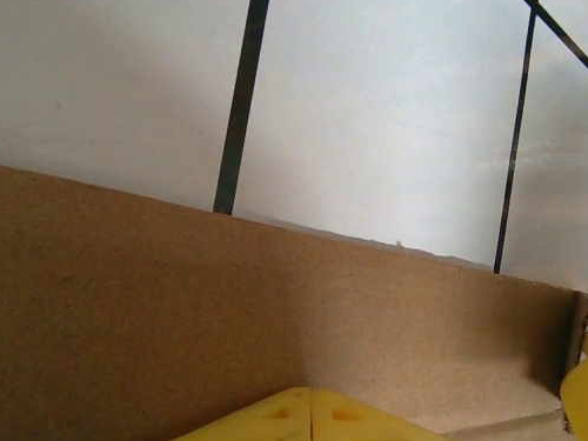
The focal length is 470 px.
- d(the point at (519,355), the box at (104,348)): 0.134 m
- lens-to-box at (104,348) distance: 0.068 m
- distance from camera to the tiles at (373,100): 0.107 m
- the point at (507,333) depth value: 0.145 m
- foreground pick, the point at (212,232) vs the point at (351,368): The point at (212,232)
